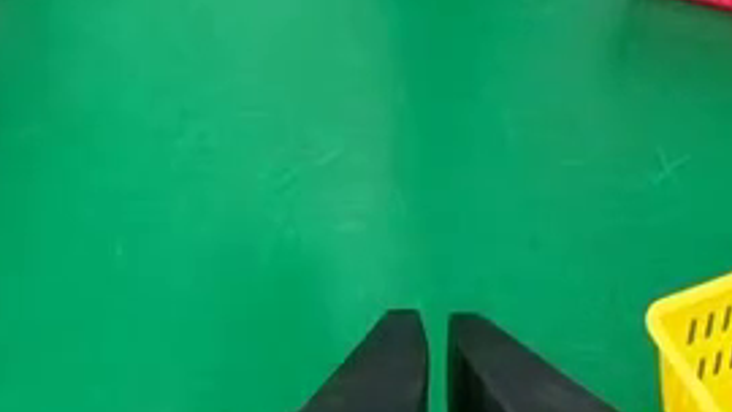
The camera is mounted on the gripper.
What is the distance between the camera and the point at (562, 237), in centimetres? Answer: 38.5 cm
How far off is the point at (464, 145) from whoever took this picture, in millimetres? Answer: 423 mm
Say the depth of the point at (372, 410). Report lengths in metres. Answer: 0.078 m
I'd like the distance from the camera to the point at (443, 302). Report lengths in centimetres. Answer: 36.6 cm
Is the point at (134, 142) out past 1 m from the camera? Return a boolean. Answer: false
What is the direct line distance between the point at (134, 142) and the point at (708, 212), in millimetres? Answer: 272 mm
